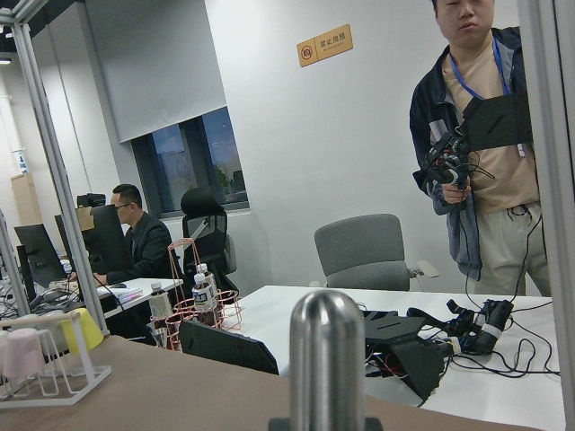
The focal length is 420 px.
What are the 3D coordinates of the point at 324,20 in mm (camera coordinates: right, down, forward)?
(227, -1225, 2621)

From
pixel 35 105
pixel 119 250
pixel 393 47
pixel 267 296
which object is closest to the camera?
pixel 35 105

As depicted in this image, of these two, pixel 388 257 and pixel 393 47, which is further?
pixel 393 47

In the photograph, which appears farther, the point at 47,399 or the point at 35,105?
the point at 35,105

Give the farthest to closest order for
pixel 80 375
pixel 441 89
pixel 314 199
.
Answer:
1. pixel 314 199
2. pixel 441 89
3. pixel 80 375

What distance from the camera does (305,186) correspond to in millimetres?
2990

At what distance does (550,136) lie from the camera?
42.3 cm

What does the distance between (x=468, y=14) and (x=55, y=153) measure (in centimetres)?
125.0

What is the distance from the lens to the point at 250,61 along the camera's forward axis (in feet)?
9.951

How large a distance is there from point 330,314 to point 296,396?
0.023 meters

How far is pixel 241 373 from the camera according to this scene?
84.3 centimetres

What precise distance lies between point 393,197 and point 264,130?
1.097 m

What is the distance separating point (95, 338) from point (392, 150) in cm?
203.5

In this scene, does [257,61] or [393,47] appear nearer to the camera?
[393,47]

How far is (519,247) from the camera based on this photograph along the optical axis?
4.499 ft

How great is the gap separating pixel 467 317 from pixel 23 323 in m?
1.003

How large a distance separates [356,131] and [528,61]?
227.7cm

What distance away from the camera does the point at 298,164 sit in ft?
9.780

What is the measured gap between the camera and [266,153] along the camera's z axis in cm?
313.0

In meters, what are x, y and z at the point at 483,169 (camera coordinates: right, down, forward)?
(0.639, -0.147, 1.361)

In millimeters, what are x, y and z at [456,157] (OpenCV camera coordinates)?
(482, -163, 1192)

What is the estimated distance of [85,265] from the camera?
118.2cm

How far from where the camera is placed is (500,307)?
2.951 feet
